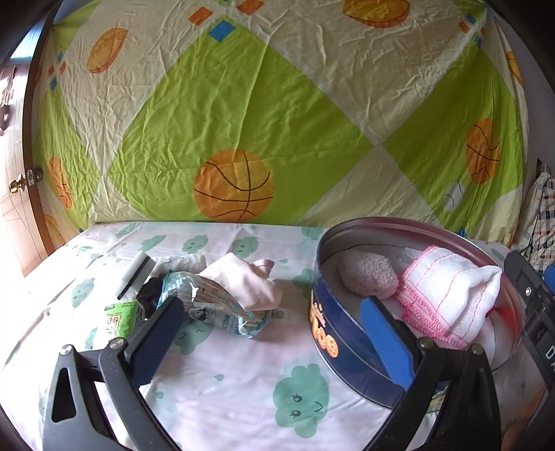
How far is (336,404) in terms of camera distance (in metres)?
0.12

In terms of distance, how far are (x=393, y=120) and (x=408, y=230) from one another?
0.18 m

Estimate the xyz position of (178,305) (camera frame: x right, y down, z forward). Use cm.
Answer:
(-4.8, 3.5, 9.9)

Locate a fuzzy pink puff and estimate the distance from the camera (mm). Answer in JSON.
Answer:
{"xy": [369, 276], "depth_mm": 212}

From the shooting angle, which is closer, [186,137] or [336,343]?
[336,343]

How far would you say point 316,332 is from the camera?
0.17 m

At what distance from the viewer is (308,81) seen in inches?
10.14

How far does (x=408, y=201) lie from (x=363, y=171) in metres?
0.12

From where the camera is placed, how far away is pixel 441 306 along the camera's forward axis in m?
0.15

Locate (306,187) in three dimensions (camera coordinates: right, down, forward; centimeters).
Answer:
(6.2, -8.7, 36.0)

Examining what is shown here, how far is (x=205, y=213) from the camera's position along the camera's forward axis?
1.310ft

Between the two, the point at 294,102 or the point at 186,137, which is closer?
the point at 294,102

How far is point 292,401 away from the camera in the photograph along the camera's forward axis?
0.13 m

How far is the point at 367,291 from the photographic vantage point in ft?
0.70

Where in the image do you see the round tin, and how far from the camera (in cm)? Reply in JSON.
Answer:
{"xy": [321, 333], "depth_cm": 16.4}

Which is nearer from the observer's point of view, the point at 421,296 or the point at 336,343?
the point at 336,343

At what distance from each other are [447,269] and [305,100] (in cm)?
29.8

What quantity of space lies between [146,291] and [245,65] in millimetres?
349

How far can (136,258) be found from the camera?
0.706 feet
